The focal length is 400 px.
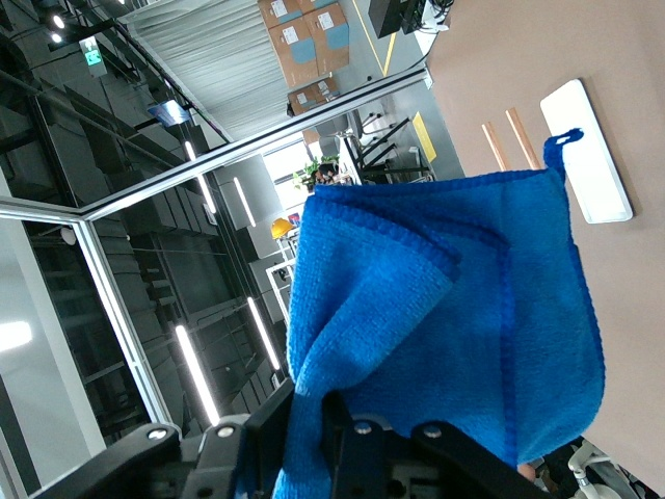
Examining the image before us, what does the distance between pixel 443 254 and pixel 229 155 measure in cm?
117.9

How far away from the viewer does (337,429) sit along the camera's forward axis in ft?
0.381

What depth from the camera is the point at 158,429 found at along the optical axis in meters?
0.111

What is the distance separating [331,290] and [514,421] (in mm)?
90

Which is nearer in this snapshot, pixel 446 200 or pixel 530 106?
pixel 446 200

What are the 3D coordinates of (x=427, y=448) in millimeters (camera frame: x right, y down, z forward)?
(24, 51, 104)

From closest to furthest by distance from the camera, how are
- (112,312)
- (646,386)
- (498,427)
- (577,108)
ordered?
(498,427) → (577,108) → (646,386) → (112,312)

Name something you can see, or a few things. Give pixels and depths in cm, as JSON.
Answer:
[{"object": "towel", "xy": [456, 313], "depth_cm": 15.8}]

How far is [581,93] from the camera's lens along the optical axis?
0.634 meters

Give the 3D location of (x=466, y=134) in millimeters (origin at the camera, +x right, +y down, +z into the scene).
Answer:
(376, -335, 1153)

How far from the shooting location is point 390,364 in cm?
15.2

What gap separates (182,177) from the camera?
3.958ft

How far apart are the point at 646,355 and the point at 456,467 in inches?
33.87

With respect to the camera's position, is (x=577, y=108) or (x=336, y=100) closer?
(x=577, y=108)

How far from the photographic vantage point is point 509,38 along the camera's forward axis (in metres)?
0.778

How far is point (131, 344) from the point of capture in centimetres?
120.0

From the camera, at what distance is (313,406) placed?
13.5 centimetres

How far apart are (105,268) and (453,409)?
1294 millimetres
